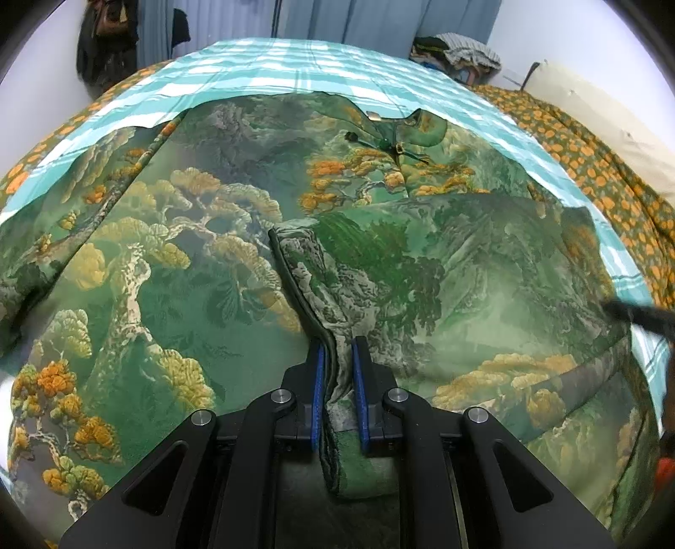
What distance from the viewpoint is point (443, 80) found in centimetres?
86.9

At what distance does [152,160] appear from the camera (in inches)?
5.11

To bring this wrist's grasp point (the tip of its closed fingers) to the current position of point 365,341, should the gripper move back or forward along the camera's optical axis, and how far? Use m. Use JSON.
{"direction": "back", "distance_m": 0.033}

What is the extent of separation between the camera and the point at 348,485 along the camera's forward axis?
0.062m

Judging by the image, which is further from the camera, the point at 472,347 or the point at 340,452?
the point at 472,347

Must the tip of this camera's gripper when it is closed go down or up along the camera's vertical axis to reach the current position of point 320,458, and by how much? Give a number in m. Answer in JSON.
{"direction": "down", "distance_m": 0.020}

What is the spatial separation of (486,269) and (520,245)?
0.043m

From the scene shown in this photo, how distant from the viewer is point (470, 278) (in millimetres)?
123

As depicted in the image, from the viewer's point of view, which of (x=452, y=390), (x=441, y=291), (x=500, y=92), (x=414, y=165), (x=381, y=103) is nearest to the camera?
(x=452, y=390)

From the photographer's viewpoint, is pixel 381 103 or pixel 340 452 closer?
pixel 340 452

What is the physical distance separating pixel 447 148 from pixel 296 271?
21.4 centimetres

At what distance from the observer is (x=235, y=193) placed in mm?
132

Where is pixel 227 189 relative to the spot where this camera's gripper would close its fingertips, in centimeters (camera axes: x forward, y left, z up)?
(0.2, 6.0, 8.7)

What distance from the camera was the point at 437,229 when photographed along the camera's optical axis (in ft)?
0.448

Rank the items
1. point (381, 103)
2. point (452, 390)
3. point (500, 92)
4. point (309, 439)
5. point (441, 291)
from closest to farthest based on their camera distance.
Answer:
point (309, 439) → point (452, 390) → point (441, 291) → point (381, 103) → point (500, 92)

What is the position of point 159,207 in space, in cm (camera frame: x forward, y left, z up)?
(11.5, 9.5, 4.1)

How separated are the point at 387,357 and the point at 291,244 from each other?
6.5 cm

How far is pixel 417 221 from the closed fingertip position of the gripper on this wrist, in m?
0.083

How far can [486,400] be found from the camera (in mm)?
93

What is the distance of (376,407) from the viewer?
0.071m

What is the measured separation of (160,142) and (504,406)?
0.880ft

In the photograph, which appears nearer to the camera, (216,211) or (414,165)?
(216,211)

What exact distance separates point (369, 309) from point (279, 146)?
13.2 cm

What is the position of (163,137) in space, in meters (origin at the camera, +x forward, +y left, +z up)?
(0.147, 0.132, 0.112)

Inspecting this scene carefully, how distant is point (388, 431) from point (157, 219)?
0.456 ft

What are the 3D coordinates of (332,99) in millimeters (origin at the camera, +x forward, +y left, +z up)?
(221, 2, 187)

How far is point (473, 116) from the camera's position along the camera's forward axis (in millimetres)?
528
